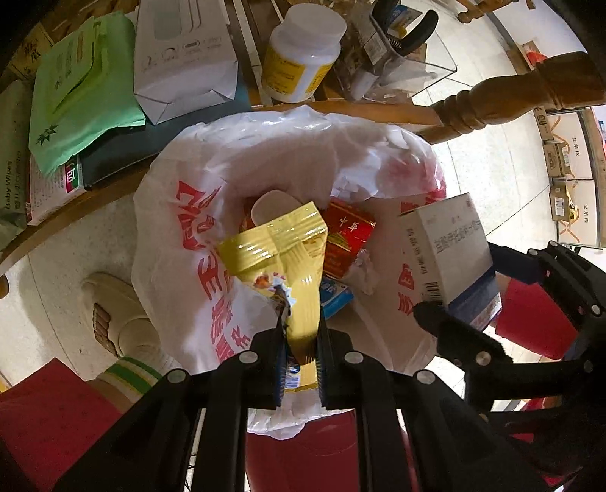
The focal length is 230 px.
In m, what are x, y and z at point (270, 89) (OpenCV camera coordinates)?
(-0.025, -0.132, 0.150)

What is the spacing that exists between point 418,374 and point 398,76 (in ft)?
0.70

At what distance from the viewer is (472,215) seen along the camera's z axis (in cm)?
11.1

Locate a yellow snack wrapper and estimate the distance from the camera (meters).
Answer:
(288, 257), 0.079 meters

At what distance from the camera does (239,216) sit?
25.2 centimetres

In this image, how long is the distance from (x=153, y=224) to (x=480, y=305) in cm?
19.1

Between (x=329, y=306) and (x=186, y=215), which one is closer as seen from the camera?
(x=186, y=215)

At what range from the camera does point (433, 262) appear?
98mm

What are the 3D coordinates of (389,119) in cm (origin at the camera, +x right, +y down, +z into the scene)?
(9.2, -14.0, 19.9)

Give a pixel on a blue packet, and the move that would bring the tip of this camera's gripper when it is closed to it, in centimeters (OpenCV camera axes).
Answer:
(335, 297), offset (4.1, 1.7, 14.3)

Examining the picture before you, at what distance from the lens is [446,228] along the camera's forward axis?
102mm

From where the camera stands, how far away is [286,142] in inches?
5.37

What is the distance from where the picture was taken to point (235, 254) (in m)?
0.07

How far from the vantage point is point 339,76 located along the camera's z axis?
17.0cm

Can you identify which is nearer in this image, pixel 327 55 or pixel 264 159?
pixel 327 55

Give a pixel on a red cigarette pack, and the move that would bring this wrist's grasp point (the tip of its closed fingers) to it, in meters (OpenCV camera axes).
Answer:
(347,238), offset (0.051, -0.052, 0.122)

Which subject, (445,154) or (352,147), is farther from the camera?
(445,154)

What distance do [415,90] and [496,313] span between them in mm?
208

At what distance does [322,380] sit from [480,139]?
2.589ft

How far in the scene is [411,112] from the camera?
204mm
